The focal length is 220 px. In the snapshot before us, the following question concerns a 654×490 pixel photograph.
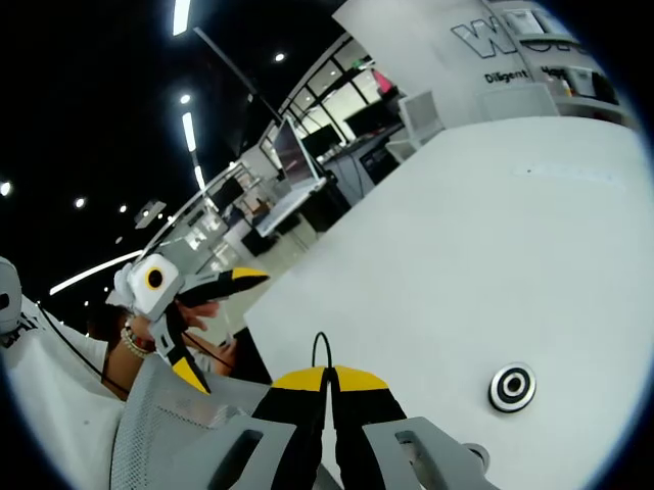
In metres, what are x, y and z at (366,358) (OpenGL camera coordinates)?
(0.044, -0.116, -0.234)

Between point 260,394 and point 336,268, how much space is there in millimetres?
273

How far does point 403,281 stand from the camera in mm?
297

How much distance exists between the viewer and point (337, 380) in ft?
0.282

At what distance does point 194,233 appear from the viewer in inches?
200.12

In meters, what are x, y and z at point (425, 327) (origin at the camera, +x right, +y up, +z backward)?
(0.109, -0.075, -0.220)

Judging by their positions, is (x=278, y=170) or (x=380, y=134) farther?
(x=278, y=170)

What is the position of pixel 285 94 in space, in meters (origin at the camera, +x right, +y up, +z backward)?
(-0.904, 3.439, -3.406)

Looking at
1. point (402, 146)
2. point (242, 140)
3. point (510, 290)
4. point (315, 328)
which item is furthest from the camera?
point (402, 146)

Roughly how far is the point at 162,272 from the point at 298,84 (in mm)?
4613

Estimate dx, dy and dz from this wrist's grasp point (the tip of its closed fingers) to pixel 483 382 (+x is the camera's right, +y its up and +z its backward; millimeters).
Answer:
(134, -47, -7)

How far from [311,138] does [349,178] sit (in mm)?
931

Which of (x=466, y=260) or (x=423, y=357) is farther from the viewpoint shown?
(x=466, y=260)

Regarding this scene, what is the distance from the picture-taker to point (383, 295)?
0.985ft

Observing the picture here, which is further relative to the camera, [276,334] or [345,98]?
[345,98]

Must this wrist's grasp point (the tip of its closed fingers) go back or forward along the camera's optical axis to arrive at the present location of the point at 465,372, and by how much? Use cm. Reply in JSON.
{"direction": "forward", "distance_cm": 2.7}

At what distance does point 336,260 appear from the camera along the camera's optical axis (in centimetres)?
45.7

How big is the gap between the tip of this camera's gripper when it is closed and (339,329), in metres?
0.178

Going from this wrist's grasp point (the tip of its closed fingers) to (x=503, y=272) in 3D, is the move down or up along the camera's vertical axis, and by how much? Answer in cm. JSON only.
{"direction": "up", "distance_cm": 4.8}

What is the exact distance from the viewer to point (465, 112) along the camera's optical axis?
1497mm

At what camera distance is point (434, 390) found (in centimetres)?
15.8

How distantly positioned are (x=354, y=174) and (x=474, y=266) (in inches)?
79.92

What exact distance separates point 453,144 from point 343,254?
1.994 feet

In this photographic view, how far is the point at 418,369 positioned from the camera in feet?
0.613

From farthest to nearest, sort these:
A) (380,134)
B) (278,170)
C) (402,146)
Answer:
(278,170) > (380,134) > (402,146)

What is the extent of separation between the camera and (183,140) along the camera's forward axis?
2750 mm

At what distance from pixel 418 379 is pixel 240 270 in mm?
245
